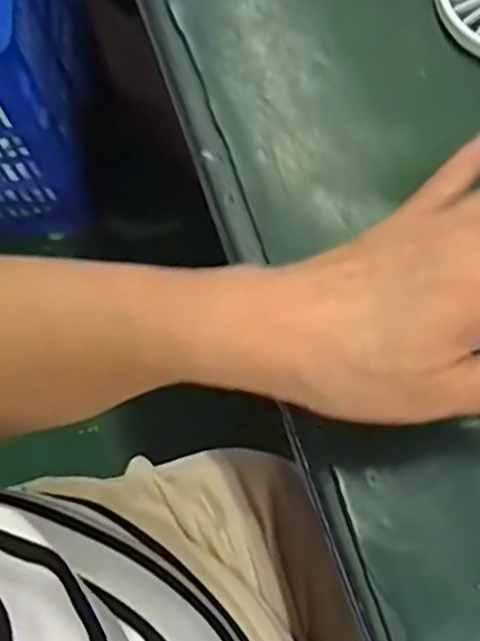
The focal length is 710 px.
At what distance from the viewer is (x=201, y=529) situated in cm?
43.5

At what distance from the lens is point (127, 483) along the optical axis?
0.46 meters

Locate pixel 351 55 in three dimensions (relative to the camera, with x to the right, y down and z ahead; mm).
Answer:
(58, -133, 367)

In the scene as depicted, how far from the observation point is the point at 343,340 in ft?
0.77

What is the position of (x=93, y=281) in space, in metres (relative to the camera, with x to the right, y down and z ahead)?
(-0.058, -0.015, 0.296)

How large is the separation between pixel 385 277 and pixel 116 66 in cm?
98.5

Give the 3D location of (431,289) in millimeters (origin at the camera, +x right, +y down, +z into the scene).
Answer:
(66, -10, 238)

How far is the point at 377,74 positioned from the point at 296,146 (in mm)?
58

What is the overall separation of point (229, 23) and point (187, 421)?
37.7 cm

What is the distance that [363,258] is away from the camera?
10.06 inches

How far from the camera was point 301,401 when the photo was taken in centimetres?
25.5

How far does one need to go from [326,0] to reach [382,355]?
0.758ft

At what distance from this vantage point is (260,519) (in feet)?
1.42

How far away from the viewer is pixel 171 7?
0.39m

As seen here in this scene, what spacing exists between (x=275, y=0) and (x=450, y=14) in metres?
0.09

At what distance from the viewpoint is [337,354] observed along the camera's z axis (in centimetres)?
23.6

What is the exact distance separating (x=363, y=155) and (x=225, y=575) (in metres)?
0.26

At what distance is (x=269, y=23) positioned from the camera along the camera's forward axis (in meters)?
0.38
